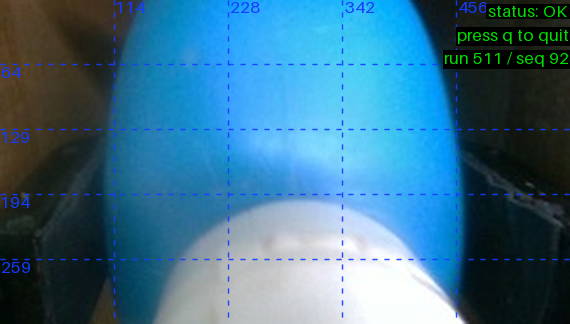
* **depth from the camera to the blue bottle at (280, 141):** 7 cm
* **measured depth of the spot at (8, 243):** 6 cm
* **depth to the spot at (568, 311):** 7 cm
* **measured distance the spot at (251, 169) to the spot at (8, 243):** 3 cm
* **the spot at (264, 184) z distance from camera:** 7 cm
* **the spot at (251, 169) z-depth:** 7 cm
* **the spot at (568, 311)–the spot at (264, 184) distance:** 4 cm
